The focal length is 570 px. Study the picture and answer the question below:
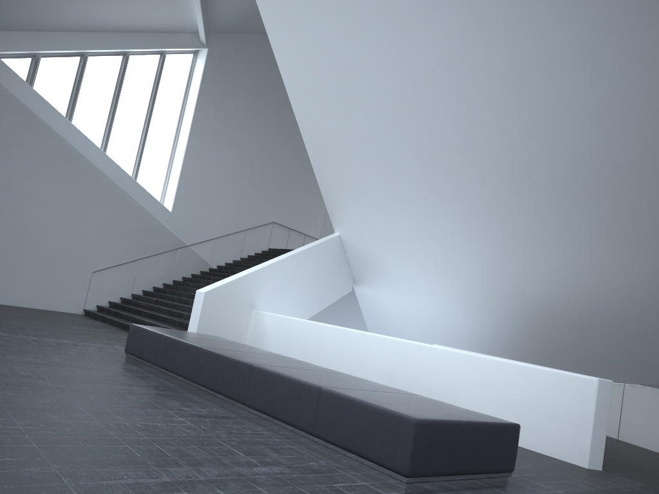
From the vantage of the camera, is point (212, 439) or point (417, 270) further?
point (417, 270)

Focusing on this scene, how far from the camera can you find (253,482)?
154 inches

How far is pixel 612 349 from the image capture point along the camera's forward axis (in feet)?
34.2

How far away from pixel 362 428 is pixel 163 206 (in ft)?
50.6

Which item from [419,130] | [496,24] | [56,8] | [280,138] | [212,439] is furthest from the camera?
[280,138]

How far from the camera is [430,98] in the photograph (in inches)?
393

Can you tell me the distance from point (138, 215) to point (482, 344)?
36.3 ft

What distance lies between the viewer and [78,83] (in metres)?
16.5

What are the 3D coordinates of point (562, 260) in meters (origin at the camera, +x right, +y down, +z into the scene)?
(4.06, 0.23, 9.96)

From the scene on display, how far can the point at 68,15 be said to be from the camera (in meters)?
14.9

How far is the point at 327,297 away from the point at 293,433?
11.3 meters

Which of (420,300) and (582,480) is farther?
(420,300)

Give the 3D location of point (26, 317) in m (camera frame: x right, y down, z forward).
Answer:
(-6.67, 1.55, 12.54)

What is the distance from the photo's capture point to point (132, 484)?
3425 mm

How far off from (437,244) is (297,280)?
13.1 ft

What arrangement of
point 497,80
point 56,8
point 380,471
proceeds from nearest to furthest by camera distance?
point 380,471, point 497,80, point 56,8

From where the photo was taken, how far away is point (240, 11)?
63.5 ft

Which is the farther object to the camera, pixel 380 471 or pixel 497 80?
pixel 497 80

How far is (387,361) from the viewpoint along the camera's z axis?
31.8 ft

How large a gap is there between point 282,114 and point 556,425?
1838 cm

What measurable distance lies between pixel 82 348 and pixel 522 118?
7749 millimetres

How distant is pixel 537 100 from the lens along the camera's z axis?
821cm

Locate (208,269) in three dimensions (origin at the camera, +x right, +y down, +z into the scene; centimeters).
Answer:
(-438, 82, 2060)
